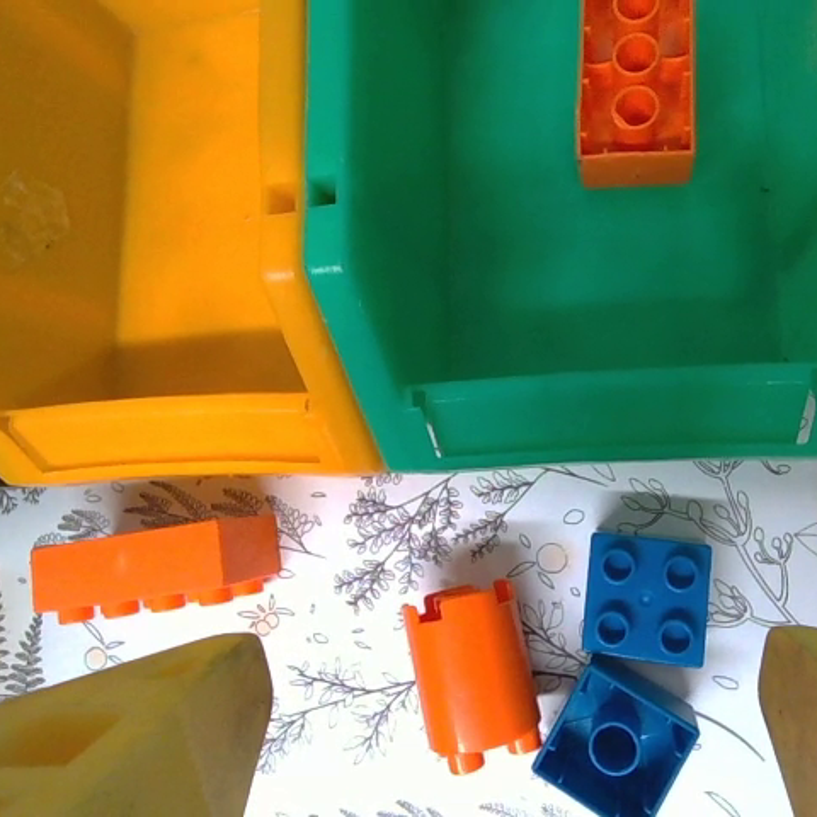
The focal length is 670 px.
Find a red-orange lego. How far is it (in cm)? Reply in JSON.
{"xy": [470, 678], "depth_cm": 17.0}
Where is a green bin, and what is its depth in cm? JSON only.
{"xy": [613, 419], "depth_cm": 16.1}
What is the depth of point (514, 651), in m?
0.175
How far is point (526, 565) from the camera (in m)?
0.199
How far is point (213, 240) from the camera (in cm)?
22.8
